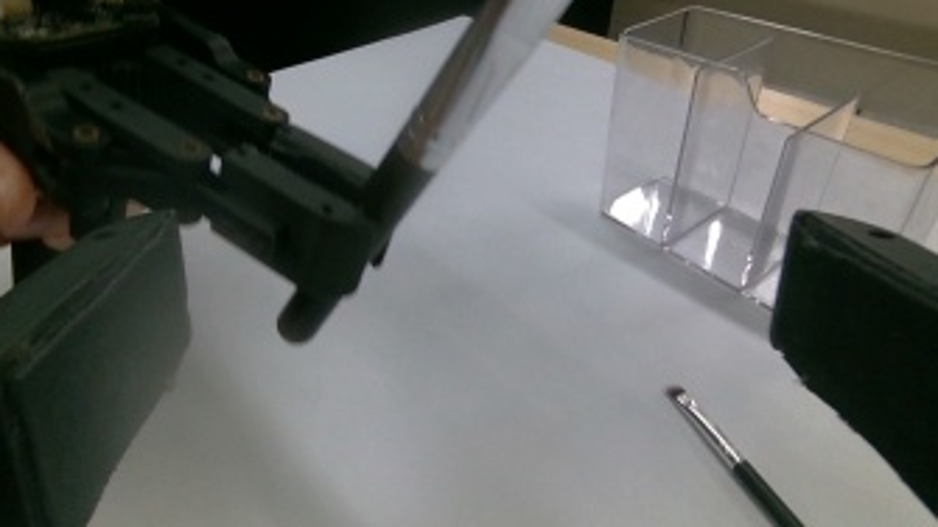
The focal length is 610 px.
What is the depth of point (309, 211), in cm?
13.5
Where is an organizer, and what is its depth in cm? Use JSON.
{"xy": [802, 88], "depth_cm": 27.1}
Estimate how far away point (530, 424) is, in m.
0.223
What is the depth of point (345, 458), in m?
0.215
